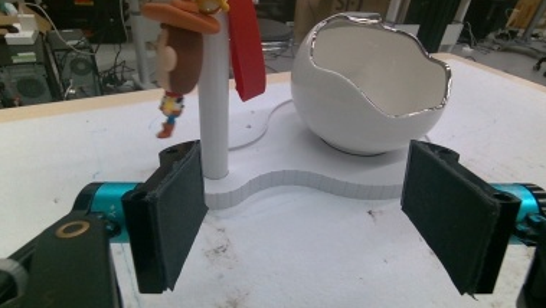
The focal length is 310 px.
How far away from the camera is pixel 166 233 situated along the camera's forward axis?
0.248 feet

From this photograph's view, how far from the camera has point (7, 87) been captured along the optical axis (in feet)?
3.601

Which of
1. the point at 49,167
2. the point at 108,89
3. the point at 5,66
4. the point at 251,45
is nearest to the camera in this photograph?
the point at 251,45

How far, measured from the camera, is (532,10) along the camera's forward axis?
3523mm

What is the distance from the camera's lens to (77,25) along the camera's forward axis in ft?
7.205

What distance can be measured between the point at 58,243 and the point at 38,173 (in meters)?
0.233

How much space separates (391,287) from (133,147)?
237 mm

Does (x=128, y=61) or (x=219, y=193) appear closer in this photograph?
(x=219, y=193)

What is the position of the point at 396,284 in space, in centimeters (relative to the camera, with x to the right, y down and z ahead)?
(7.7, 8.1, 19.2)

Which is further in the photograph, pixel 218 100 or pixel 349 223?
pixel 349 223

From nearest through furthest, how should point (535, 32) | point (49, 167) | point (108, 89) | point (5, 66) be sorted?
point (49, 167) < point (5, 66) < point (108, 89) < point (535, 32)

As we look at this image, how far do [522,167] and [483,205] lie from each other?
12.79 inches

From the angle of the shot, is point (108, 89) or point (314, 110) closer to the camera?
point (314, 110)

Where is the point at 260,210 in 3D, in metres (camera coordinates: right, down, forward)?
(-0.010, 0.043, 0.234)

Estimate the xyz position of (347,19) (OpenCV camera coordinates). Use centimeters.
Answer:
(6.7, -12.0, 27.9)

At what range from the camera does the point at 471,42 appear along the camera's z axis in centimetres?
338.2

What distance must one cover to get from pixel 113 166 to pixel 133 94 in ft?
0.466

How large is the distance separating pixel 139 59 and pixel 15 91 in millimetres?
662

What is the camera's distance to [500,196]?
0.233ft

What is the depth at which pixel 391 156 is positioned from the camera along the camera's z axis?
28.8 cm

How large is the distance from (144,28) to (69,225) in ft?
5.848

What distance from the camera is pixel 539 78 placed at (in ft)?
9.260

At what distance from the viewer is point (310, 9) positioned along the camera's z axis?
2.676m
